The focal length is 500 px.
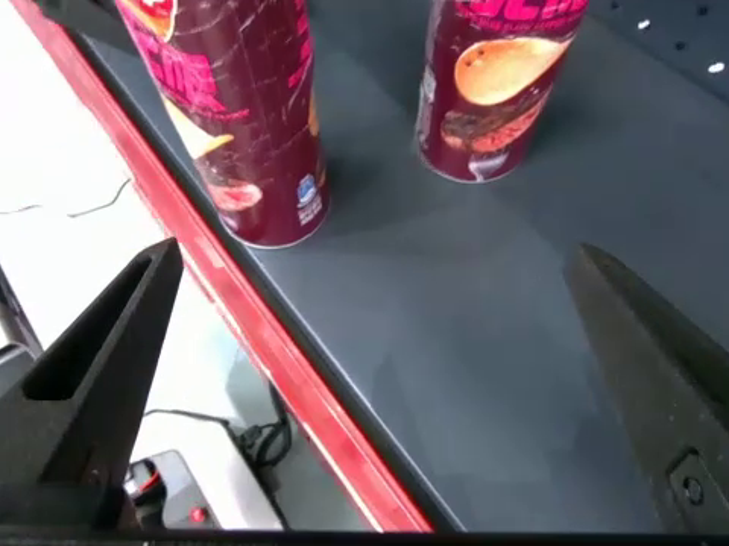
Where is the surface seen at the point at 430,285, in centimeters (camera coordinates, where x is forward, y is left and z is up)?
(26.2, -3.4, -0.7)

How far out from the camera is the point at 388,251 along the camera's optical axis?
0.888 ft

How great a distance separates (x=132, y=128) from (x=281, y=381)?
0.644ft

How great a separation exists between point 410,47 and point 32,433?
333mm

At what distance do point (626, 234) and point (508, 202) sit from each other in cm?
6.3

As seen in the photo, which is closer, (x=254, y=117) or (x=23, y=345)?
(x=254, y=117)

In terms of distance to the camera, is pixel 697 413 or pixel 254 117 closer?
pixel 697 413

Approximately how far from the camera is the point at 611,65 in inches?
12.85

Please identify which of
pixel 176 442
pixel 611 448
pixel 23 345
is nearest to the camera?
pixel 611 448

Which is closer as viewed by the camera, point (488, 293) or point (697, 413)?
point (697, 413)

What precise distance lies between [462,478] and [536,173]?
17.3cm

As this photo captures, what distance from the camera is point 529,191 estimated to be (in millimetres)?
287

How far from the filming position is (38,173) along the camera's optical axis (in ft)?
4.671

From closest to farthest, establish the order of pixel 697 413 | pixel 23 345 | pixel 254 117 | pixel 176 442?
pixel 697 413
pixel 254 117
pixel 23 345
pixel 176 442

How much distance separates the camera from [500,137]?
0.836ft

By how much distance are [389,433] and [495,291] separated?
90mm

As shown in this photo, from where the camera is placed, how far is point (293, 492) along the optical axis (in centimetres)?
105.4

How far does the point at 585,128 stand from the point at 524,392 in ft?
0.551

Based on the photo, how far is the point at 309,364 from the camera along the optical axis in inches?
9.73

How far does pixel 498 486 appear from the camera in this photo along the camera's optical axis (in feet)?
0.720

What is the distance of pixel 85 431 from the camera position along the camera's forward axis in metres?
0.072

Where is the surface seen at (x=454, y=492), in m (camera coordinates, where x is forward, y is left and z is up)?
(0.218, -0.039, -0.095)

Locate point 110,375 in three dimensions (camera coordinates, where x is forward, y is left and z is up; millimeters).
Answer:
(80, 42, -17)
